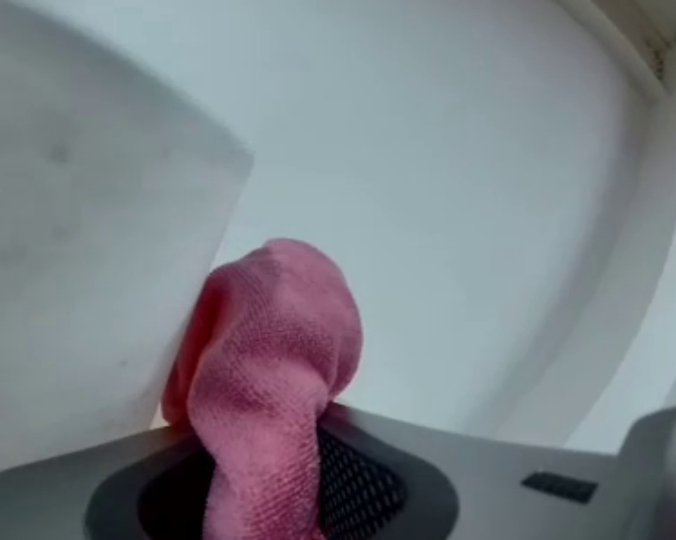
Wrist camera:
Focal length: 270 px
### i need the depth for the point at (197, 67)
~656 millimetres

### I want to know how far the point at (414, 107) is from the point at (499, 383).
~926 millimetres

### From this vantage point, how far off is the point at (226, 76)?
~676 millimetres

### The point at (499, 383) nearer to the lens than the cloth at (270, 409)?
no

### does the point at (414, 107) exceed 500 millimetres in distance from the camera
yes

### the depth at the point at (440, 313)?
~842 millimetres

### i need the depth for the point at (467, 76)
~743 millimetres

